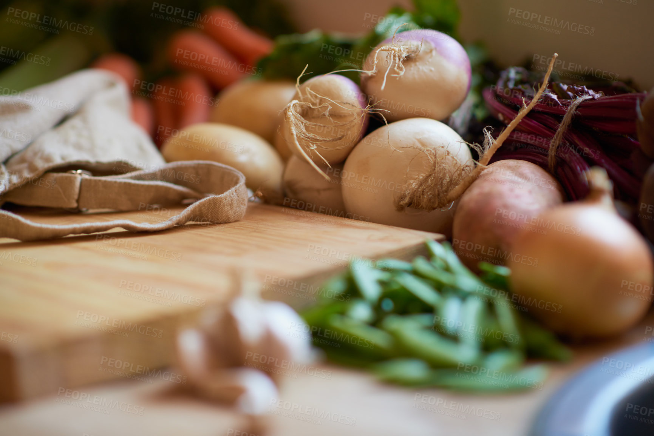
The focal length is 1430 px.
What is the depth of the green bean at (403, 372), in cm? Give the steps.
Edge pixels: (374, 372), (432, 372)
Actual size ≈ 2.7 cm
Size in pixels = 432 - 374 = 58 px
Depth = focal length * actual size / size in pixels = 1430 * 2.7 / 58 = 66.6 cm
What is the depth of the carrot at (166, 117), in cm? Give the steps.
Edge pixels: (157, 84), (159, 148)
Actual size ≈ 5.2 cm
Size in pixels = sqrt((159 - 157)^2 + (148 - 84)^2) = 64 px
Depth = focal length * actual size / size in pixels = 1430 * 5.2 / 64 = 116.2 cm
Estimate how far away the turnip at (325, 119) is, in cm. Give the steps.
Edge pixels: (352, 81), (294, 154)
Actual size ≈ 5.4 cm
Size in pixels = sqrt((352 - 294)^2 + (154 - 81)^2) = 93 px
Depth = focal length * actual size / size in pixels = 1430 * 5.4 / 93 = 83.0 cm
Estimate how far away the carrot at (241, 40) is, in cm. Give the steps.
Edge pixels: (205, 12), (265, 55)
Actual size ≈ 6.0 cm
Size in pixels = sqrt((265 - 205)^2 + (55 - 12)^2) = 74 px
Depth = focal length * actual size / size in pixels = 1430 * 6.0 / 74 = 115.9 cm
